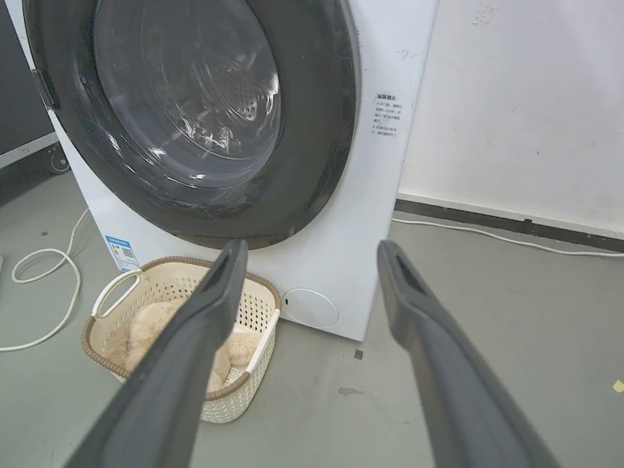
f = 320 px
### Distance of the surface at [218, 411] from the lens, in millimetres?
474 millimetres

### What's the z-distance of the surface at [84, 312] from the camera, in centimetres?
70.2 centimetres

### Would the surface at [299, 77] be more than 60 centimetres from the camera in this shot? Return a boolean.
false

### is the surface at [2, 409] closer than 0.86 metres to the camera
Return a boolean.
true

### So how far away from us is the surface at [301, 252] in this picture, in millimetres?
535 millimetres

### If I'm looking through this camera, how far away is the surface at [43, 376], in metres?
0.585 metres

